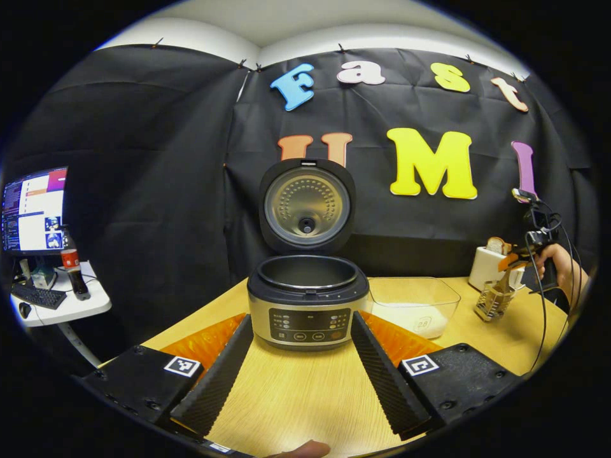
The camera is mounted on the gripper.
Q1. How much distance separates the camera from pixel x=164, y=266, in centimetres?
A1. 67.4 centimetres or so.

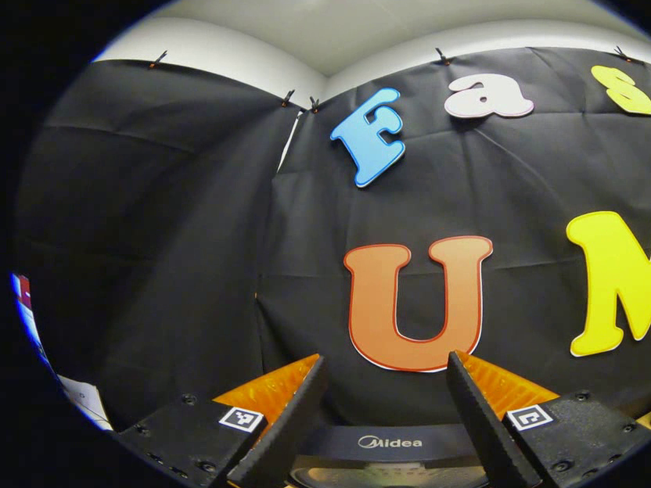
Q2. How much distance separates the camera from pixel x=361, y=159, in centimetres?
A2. 60.1 centimetres or so.

